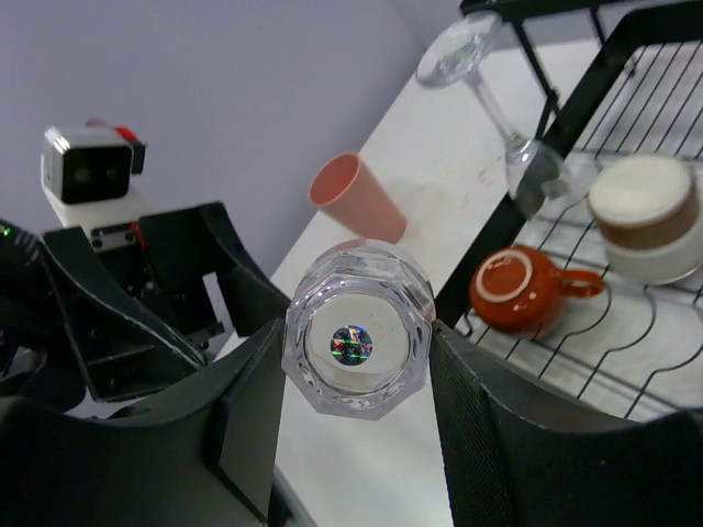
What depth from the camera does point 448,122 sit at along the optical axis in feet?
2.24

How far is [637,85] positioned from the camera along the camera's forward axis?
49.0 cm

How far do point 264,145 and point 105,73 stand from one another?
24.7 cm

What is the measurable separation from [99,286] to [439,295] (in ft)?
0.96

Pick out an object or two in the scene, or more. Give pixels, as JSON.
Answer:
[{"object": "clear glass", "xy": [355, 343]}]

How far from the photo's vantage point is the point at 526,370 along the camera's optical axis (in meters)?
0.10

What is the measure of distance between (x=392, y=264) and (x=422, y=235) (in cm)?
44.4

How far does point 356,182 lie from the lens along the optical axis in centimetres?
52.9

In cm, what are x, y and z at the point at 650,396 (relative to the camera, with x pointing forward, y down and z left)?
(33.1, 9.8, -22.5)

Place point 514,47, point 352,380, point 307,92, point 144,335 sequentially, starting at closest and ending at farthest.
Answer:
point 352,380, point 144,335, point 514,47, point 307,92

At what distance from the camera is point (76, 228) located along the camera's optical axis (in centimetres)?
24.4

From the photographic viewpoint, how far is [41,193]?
58.6 centimetres

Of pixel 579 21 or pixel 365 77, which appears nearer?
pixel 579 21

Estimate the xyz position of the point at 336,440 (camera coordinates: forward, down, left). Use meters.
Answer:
(0.507, 0.201, 0.028)

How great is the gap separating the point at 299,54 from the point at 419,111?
22.6 cm

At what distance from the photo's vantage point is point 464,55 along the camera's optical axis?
0.950ft

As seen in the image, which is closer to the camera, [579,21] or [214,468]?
[214,468]

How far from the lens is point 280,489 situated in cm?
52.0
